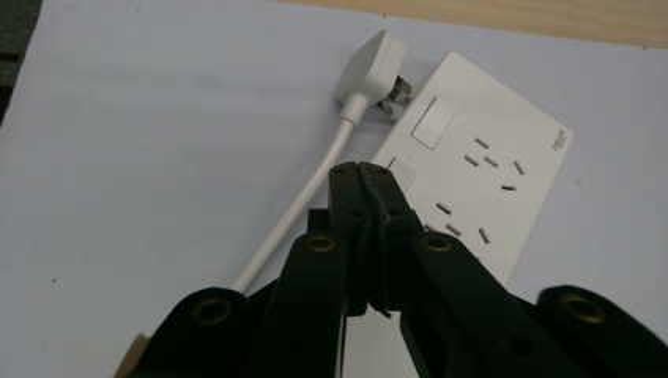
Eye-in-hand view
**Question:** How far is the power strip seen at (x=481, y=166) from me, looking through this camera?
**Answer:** Maybe 17.4 cm.

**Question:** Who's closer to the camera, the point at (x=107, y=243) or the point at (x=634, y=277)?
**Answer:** Should be the point at (x=107, y=243).

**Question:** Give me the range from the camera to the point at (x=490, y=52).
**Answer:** The point at (x=490, y=52) sits about 22.7 cm away.

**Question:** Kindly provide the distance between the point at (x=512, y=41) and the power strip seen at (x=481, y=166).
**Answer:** Around 11.6 cm, point to point.

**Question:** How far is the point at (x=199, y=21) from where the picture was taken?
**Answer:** It's about 20.2 cm away.

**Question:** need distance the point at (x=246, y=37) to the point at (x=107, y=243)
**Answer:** ~13.6 cm

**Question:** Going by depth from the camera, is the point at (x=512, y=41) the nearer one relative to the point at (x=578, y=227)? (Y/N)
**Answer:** N

